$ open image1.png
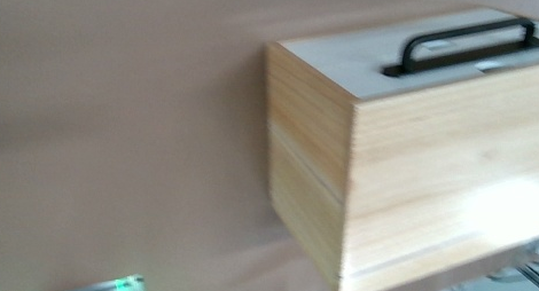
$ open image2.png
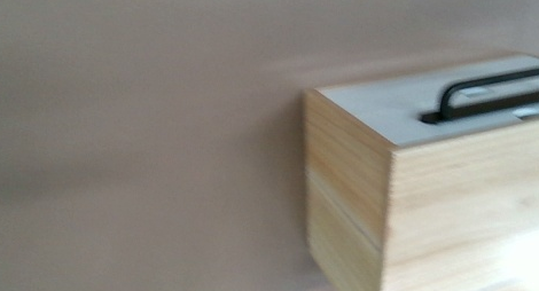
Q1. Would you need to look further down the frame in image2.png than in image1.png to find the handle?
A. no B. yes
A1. B. yes

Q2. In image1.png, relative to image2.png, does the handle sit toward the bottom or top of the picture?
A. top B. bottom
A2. A. top

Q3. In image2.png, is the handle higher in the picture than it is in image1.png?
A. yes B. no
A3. B. no

